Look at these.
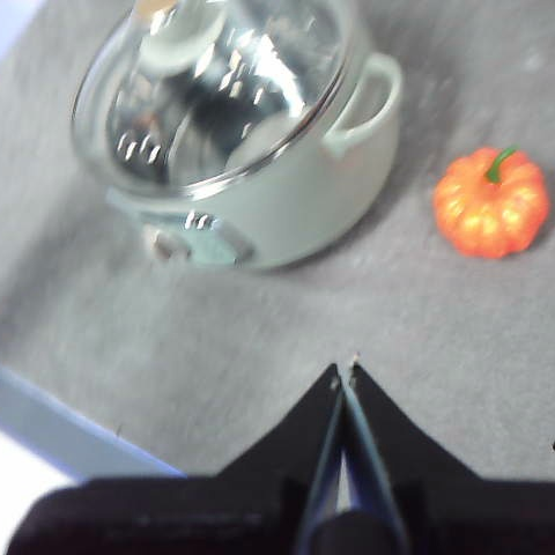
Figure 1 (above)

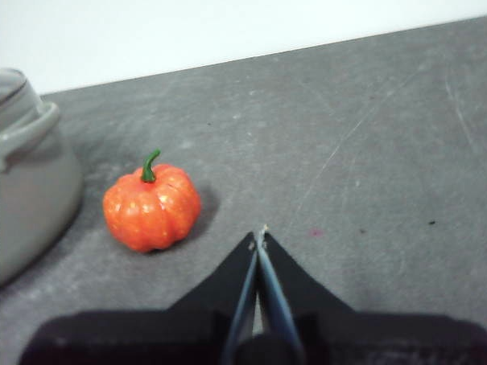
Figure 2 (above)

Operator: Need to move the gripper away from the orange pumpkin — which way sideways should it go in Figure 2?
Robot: right
